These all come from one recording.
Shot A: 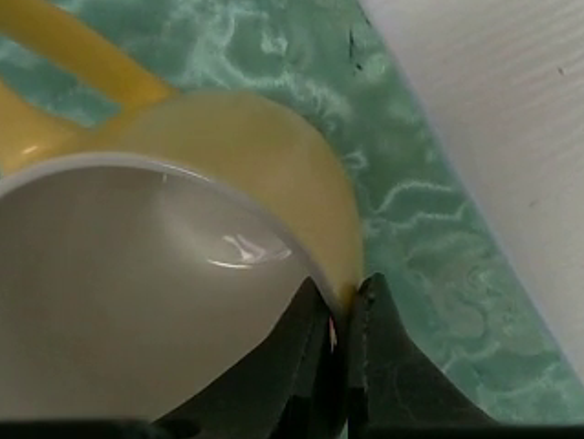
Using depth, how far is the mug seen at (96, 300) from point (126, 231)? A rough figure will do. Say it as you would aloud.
twenty millimetres
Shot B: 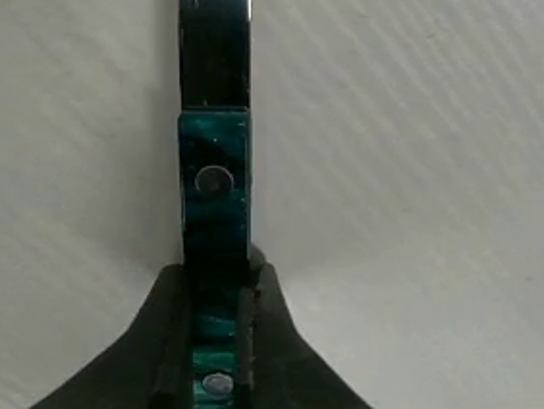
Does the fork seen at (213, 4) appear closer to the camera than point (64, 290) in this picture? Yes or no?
yes
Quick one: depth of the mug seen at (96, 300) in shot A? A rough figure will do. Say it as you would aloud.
one hundred eighty-three millimetres
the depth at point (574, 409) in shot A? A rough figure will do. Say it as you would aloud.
two hundred thirty-eight millimetres
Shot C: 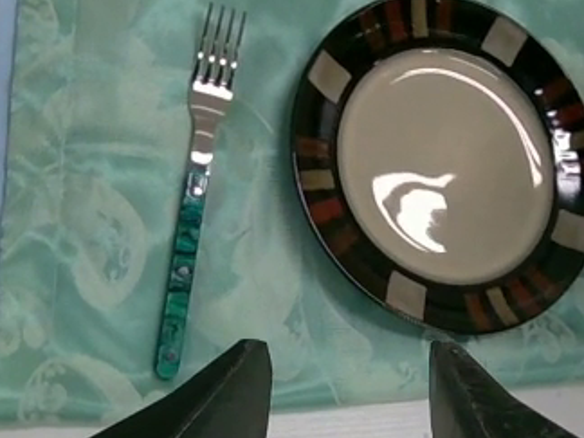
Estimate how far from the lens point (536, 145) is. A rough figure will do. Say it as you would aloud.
four hundred seventy-seven millimetres
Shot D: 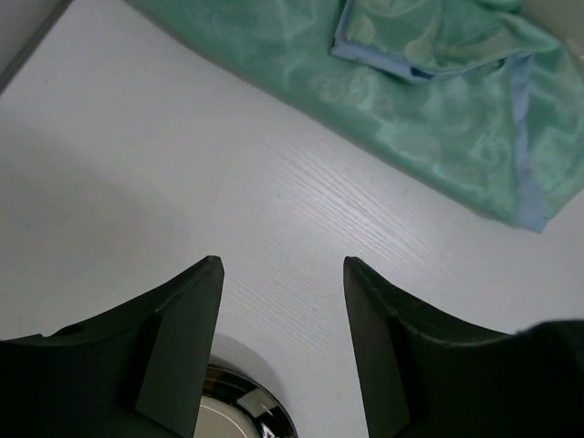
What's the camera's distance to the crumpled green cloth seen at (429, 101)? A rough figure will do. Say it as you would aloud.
three hundred six millimetres
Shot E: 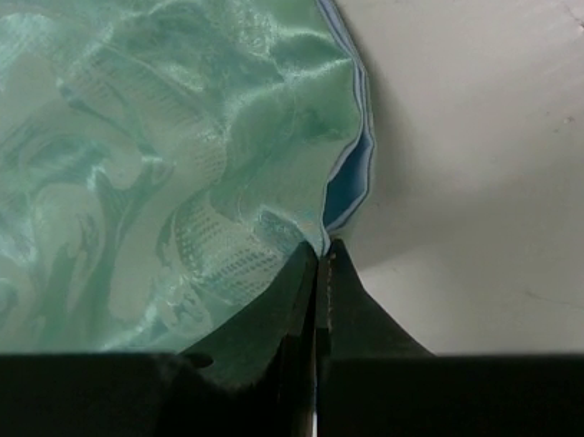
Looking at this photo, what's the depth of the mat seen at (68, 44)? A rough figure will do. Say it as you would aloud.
two hundred twenty-nine millimetres
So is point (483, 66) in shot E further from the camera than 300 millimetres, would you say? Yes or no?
no
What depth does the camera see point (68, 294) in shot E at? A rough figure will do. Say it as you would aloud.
three hundred ten millimetres
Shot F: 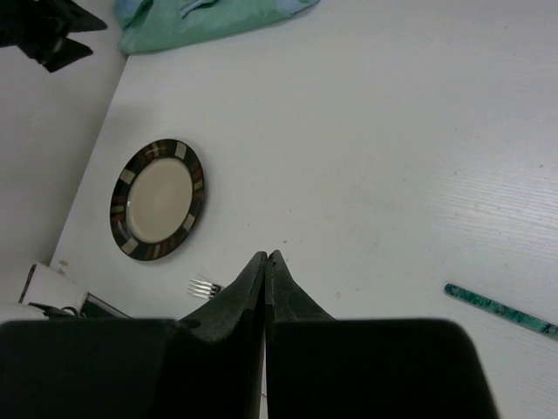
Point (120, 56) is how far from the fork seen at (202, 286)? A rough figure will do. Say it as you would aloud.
five hundred ninety-six millimetres
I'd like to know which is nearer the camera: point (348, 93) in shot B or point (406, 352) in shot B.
point (348, 93) in shot B
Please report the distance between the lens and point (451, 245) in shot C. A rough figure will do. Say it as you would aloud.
four hundred forty-four millimetres
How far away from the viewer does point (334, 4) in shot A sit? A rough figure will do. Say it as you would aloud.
two hundred fifteen millimetres
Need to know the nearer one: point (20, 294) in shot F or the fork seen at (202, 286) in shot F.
the fork seen at (202, 286) in shot F
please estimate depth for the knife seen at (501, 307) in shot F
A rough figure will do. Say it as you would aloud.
three hundred sixty-four millimetres
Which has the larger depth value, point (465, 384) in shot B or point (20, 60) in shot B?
point (465, 384) in shot B
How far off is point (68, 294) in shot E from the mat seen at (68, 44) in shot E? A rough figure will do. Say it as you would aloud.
one hundred thirty-eight millimetres
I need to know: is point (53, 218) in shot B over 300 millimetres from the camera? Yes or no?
no
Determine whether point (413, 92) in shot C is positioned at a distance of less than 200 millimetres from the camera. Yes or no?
no
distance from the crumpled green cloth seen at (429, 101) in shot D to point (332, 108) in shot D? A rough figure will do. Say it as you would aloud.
eighty-eight millimetres
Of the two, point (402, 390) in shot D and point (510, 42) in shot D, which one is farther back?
point (510, 42) in shot D
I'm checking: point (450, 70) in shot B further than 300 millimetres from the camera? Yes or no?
no
